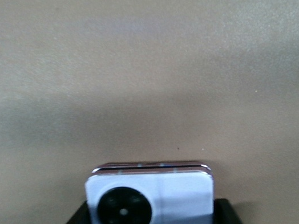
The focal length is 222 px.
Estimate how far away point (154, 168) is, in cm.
12.6
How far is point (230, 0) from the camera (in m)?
0.114
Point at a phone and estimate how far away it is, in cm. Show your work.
Position in the image: (151, 208)
Edges: (89, 211), (212, 210)
Size in the image = √((212 - 89)² + (211 - 210)²) = 123 px
Actual size ≈ 7.0 cm
Depth = focal length × actual size / size in the image = 222 × 7.0 / 123 = 12.6 cm
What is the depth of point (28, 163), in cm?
13.5
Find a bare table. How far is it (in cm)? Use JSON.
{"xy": [171, 72], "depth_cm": 12.2}
